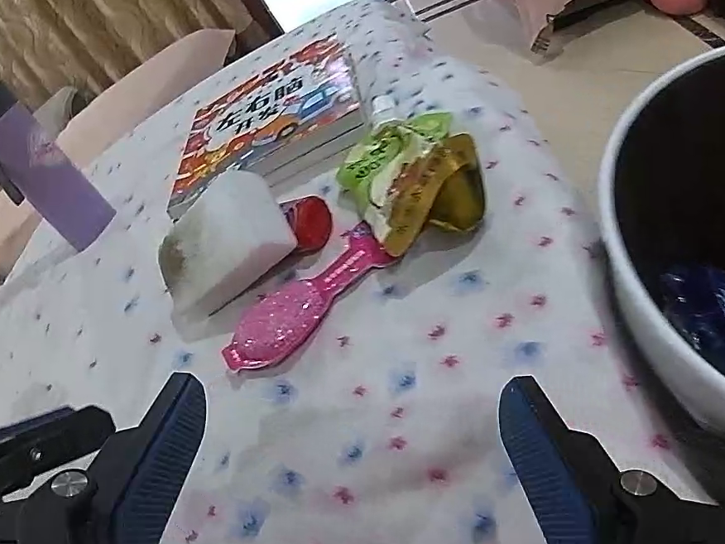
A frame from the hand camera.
<question>If the stained white sponge is tapped gently on its right side as the camera sees it, so it shifts a bit, are the purple tumbler and the stained white sponge closer together or further apart afterwards?</question>
<answer>closer together</answer>
<question>Suppose the stained white sponge stays put and the purple tumbler gets nudged toward it. Seen from the camera, does the purple tumbler slide right or left?</question>
<answer>right</answer>
<question>If this photo were flipped upside down, would the stained white sponge appear above the picture book?</question>
<answer>yes</answer>
<question>A robot reported the purple tumbler as the less distant object compared with the stained white sponge. Was that report accurate?</question>
<answer>no</answer>
